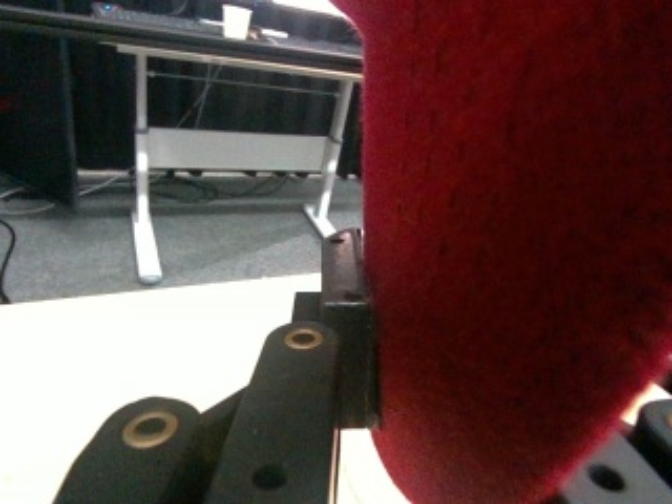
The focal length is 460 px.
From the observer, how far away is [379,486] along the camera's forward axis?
36.4cm

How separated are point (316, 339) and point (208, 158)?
1.736 metres

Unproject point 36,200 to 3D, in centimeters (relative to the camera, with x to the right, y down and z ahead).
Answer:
(-112.5, -19.3, 169.1)

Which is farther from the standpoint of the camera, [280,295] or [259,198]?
[259,198]

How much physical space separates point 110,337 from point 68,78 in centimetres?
116.7

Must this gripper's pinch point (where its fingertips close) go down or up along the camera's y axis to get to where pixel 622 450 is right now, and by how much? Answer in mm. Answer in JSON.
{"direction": "down", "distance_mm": 16}

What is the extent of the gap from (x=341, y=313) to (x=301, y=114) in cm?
192.4

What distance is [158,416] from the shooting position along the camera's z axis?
0.197ft

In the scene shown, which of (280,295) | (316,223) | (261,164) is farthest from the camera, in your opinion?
(316,223)

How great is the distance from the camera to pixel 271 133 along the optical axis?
6.275ft

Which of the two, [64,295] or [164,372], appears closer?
[164,372]

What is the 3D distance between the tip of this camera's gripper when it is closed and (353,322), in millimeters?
30

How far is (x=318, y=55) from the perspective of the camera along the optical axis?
1.226 meters

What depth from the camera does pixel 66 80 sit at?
1289 millimetres

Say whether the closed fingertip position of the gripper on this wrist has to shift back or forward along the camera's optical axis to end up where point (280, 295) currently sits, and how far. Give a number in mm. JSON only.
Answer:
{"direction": "forward", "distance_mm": 442}

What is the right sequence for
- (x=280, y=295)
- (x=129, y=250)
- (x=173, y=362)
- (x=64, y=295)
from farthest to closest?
1. (x=129, y=250)
2. (x=64, y=295)
3. (x=280, y=295)
4. (x=173, y=362)

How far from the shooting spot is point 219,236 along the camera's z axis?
174.6cm

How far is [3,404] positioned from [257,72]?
161.9 centimetres

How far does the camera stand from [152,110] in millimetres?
1698

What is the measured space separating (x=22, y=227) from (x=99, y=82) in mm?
597

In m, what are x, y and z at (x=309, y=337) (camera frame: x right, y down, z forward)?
(-0.004, 0.014, 0.075)

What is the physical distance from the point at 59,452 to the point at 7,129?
162.1 cm

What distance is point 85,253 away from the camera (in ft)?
4.869

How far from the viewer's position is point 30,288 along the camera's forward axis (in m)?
1.294

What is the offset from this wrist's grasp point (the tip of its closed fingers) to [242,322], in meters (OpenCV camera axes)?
(-0.111, 0.070, 0.386)

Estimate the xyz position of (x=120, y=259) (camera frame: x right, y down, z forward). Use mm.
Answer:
(-711, 24, 1495)

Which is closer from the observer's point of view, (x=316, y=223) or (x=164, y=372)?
(x=164, y=372)
